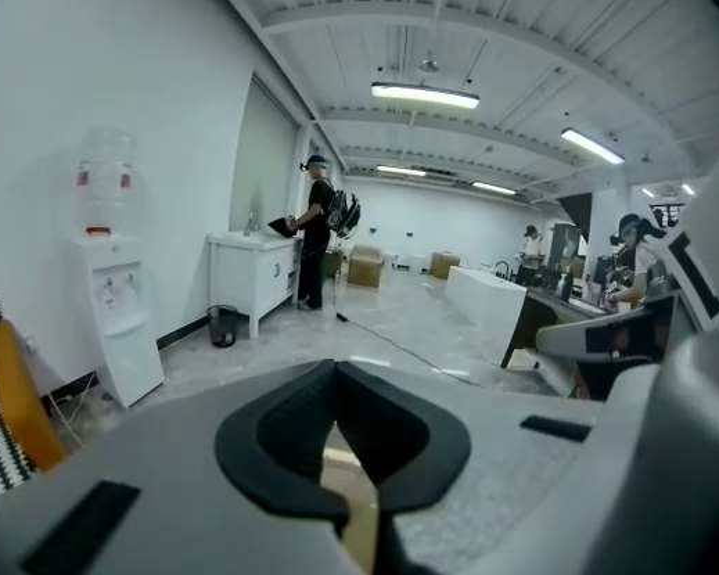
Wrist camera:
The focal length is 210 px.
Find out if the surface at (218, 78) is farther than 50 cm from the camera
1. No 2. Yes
2.
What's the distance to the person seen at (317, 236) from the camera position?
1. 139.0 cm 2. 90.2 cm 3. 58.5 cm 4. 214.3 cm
4.
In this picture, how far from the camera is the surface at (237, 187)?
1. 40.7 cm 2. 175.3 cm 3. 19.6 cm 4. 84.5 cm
2.
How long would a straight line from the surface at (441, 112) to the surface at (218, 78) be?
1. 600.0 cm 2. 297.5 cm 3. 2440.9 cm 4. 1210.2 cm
2.
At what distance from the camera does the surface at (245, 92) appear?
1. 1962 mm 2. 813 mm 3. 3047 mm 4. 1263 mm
4.
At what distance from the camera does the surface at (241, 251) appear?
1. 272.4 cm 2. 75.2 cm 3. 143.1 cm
3.
